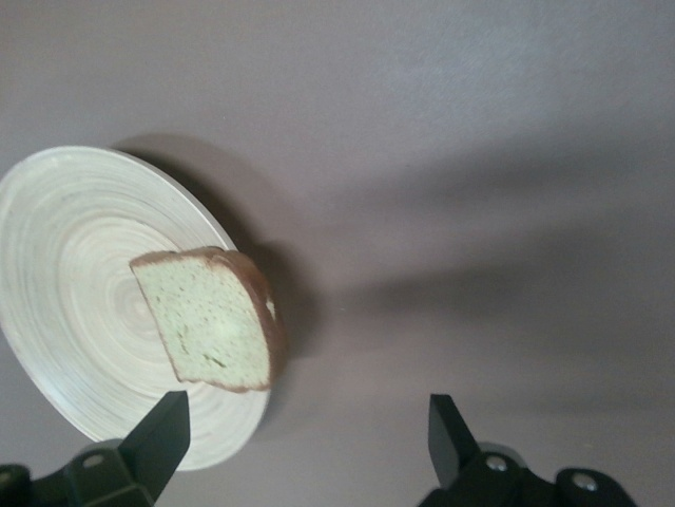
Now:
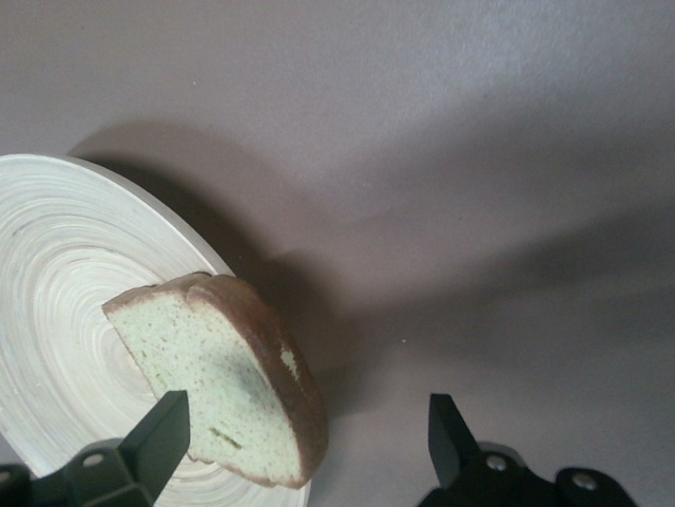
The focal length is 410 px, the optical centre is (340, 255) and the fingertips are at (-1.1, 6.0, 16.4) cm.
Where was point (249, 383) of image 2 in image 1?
[243, 319]
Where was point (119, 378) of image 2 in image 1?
[124, 319]
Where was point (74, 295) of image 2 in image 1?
[99, 250]
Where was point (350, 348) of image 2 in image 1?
[307, 311]
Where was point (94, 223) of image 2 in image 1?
[134, 201]
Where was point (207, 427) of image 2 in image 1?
[201, 353]
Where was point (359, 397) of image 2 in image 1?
[308, 346]
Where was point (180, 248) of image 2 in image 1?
[202, 228]
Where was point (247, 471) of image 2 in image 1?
[227, 383]
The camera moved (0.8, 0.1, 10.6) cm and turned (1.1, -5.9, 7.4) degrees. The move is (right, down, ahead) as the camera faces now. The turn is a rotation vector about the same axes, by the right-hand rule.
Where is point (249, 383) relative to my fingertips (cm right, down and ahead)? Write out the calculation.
In image 1: (243, 319)
Lens distortion: small
With the camera's turn undone = (243, 319) rotated by (-1.1, 5.9, -7.4) degrees = (296, 335)
Shift in y = 335 - 383 = -48 px
Pixels from centre = 335 - 255 = 80 px
Depth = (focal length * move down - pixels from centre * move ahead) / shift = (410 * 0.1 - 80 * 10.6) / (-48) = (41 - 848) / (-48) = -807 / (-48) = 16.8 cm
Right of the camera = (x - centre x) * depth / focal length = (249 - 340) * 16.8 / 410 = -3.7 cm
Down from the camera = (y - centre y) * depth / focal length = (383 - 255) * 16.8 / 410 = 5.2 cm
Offset = (right, down, depth) - fingertips = (-3.7, 5.2, 16.8) - (-1.1, 6.0, 16.4) = (-2.6, -0.8, 0.4) cm
Between the fingers? maybe
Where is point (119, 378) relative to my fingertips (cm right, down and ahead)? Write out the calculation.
In image 1: (124, 319)
Lens distortion: small
With the camera's turn undone = (124, 319) rotated by (-1.1, 5.9, -7.4) degrees = (184, 347)
Shift in x = 184 - 119 = 65 px
Pixels from centre = 184 - 340 = -156 px
Depth = (focal length * move right - pixels from centre * move ahead) / shift = (410 * 0.8 - (-156) * 10.6) / 65 = (328 - (-1653.6)) / 65 = 1981.6 / 65 = 30.5 cm
Right of the camera ~ -16.6 cm
Down from the camera ~ 9.3 cm
Offset = (right, down, depth) - fingertips = (-16.6, 9.3, 30.5) - (-1.1, 6.0, 16.4) = (-15.5, 3.3, 14.1) cm
Between the fingers? no
